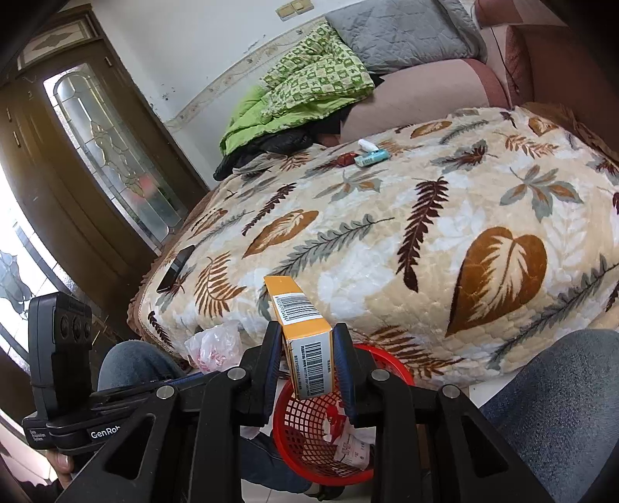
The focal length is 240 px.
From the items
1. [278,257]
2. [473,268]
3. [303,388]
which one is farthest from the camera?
[278,257]

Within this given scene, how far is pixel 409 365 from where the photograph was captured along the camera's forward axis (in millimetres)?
311

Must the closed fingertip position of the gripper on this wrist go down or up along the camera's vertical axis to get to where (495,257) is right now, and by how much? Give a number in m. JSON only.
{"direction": "up", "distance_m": 0.048}

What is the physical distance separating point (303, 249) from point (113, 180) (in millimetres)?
1179

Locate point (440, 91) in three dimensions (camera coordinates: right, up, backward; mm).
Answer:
(469, 611, -558)

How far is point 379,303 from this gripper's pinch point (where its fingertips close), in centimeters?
16.3

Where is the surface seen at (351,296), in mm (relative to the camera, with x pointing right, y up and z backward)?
(57, -36, -287)

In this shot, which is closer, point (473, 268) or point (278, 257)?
point (473, 268)

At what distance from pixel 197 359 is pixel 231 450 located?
13.5cm

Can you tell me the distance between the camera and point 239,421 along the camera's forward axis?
0.066m

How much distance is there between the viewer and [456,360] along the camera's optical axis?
275mm

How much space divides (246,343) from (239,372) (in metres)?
0.370

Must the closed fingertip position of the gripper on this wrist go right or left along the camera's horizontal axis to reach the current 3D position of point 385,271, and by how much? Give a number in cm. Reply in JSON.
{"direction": "right", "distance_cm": 9.6}

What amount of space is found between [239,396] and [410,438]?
0.188 feet

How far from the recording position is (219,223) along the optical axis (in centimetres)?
67.6

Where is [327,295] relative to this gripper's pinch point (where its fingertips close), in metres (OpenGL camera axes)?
(0.028, 0.000, -0.177)

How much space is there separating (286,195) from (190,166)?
1085mm

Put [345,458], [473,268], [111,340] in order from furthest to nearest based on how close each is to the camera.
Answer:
1. [111,340]
2. [345,458]
3. [473,268]

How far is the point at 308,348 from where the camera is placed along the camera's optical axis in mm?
113

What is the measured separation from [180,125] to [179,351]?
1385 mm

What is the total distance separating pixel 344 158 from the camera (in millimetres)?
599

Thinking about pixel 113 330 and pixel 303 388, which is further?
pixel 113 330

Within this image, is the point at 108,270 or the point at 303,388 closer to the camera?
the point at 303,388

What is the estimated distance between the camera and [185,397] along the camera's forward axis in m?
0.068

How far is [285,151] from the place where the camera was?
2.709ft

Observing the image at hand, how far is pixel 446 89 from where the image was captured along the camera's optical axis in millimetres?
542

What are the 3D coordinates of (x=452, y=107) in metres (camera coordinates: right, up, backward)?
(0.517, 0.560, -0.571)
